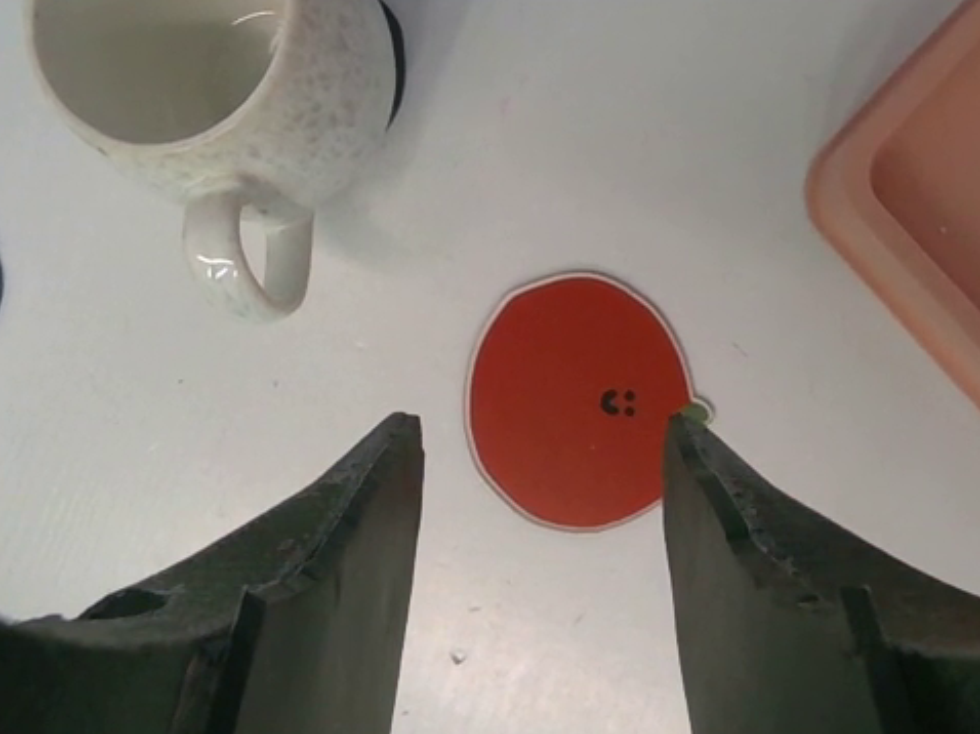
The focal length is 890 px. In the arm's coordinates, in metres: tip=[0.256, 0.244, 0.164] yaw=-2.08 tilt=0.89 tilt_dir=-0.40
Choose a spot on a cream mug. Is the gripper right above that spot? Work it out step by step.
Cream mug: at (210, 31)
Spot straight below the gripper: (607, 377)
Error right in the picture ≈ -0.136 m
Error up in the picture ≈ 0.119 m
Picture right, in the arm's axes = (cos(yaw), sin(yaw)) = (cos(-2.08), sin(-2.08)) = (-0.487, -0.873)
Picture up, in the arm's axes = (-sin(yaw), cos(yaw)) = (0.873, -0.487)
Move = error right * picture right + error up * picture up = -0.136 * (-0.487, -0.873) + 0.119 * (0.873, -0.487) = (0.170, 0.061) m
New position = tip + move = (0.256, 0.244) + (0.170, 0.061) = (0.426, 0.305) m
Length of the move = sqrt(0.170^2 + 0.061^2) = 0.181 m
Lined up (within 0.02 m)? 0.181 >= 0.02, so no
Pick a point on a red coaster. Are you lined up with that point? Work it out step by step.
Red coaster: at (579, 382)
Spot straight below the gripper: (607, 377)
Error right in the picture ≈ -0.010 m
Error up in the picture ≈ -0.002 m
Picture right, in the arm's axes = (cos(yaw), sin(yaw)) = (cos(-2.08), sin(-2.08)) = (-0.487, -0.873)
Picture up, in the arm's axes = (-sin(yaw), cos(yaw)) = (0.873, -0.487)
Move = error right * picture right + error up * picture up = -0.010 * (-0.487, -0.873) + (-0.002) * (0.873, -0.487) = (0.003, 0.010) m
New position = tip + move = (0.256, 0.244) + (0.003, 0.010) = (0.259, 0.254) m
Length of the move = sqrt(0.003^2 + 0.010^2) = 0.010 m
Lined up (within 0.02 m)? 0.010 < 0.02, so yes
